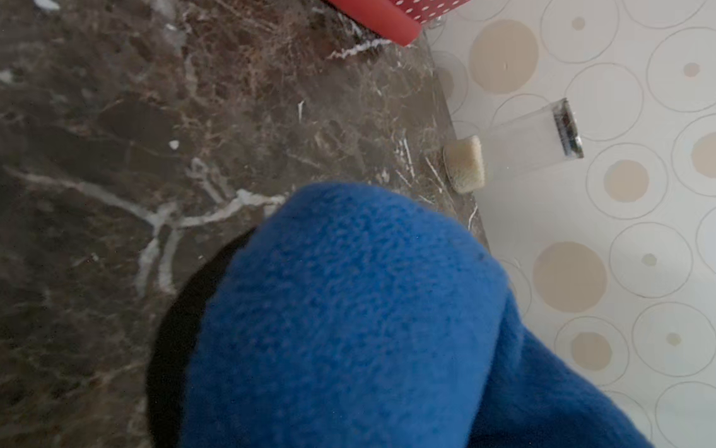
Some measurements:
how far away is pixel 126,324 from the camera in this shot
(in cm)
Answer:
About 14.2 cm
So how far away from us is pixel 469,166 in this picture in cm?
Answer:
About 50.8 cm
camera distance: pixel 70,255 less than the soft blue cloth at pixel 344,375? Reply YES or NO.
Answer:
NO
If I'm looking through this camera, how far away is pixel 704,96 in cm?
Answer:
About 53.0 cm
From the soft blue cloth at pixel 344,375, how far is pixel 70,255 in cm?
Answer:
About 11.1 cm
